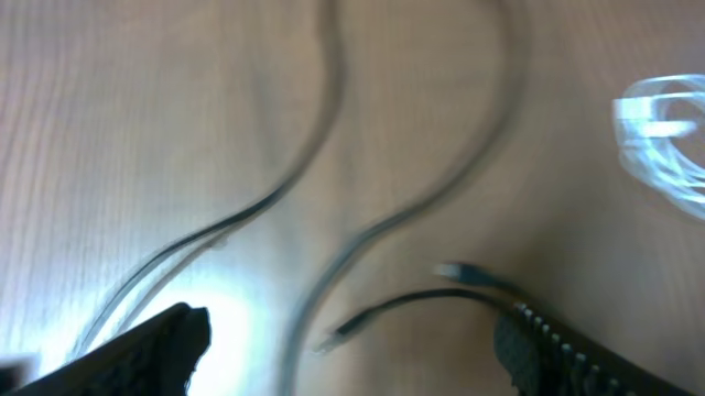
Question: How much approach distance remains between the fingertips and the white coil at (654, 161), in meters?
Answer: about 0.171 m

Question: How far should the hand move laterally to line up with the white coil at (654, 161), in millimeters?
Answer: right 216 mm

